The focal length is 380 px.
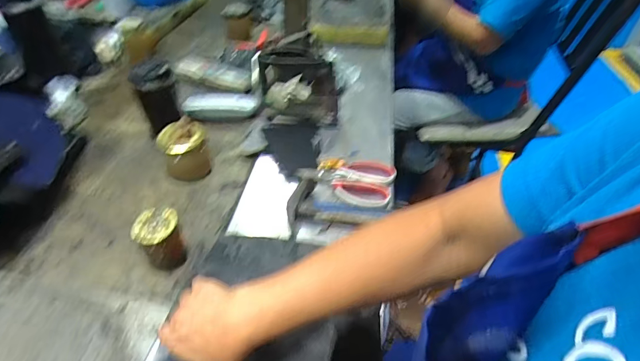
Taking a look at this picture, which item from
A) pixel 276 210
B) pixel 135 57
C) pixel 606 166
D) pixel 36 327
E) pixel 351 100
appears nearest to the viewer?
pixel 606 166

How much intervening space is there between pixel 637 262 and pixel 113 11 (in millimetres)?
1364

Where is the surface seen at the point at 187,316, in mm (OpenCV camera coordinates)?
(-122, 125, 348)

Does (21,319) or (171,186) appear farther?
(171,186)

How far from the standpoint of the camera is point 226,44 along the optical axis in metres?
1.079

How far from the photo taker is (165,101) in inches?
28.99

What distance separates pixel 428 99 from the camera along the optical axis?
3.915 ft

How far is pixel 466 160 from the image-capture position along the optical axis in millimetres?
1928

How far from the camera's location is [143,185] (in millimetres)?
696

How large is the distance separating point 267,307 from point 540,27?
1.102 meters

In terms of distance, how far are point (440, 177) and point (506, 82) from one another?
48.7 cm

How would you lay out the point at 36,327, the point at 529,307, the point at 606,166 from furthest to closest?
the point at 36,327 > the point at 606,166 > the point at 529,307

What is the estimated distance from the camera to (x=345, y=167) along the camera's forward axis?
70.4cm

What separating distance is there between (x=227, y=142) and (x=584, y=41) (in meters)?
1.030

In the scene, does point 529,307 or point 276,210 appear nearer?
point 529,307

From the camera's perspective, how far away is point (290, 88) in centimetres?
80.9

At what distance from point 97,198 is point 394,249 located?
559mm

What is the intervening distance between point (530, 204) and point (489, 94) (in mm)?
1042

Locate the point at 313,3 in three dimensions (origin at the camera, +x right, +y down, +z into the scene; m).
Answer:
(-0.023, -0.593, 1.263)

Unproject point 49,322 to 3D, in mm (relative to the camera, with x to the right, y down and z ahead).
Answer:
(-322, 169, 451)

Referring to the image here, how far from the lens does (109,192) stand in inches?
26.27

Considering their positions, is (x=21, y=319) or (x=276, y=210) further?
(x=276, y=210)

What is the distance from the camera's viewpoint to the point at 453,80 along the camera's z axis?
1.171 metres
